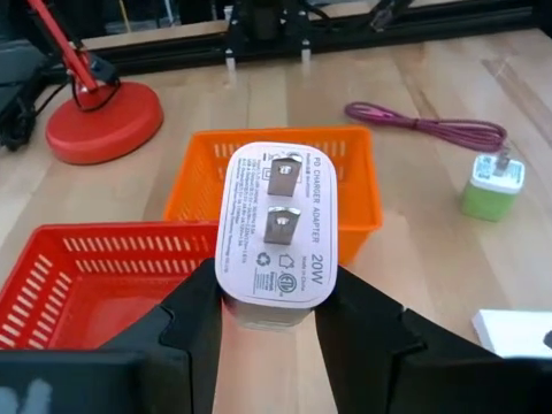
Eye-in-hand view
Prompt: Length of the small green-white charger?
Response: 5.8 centimeters

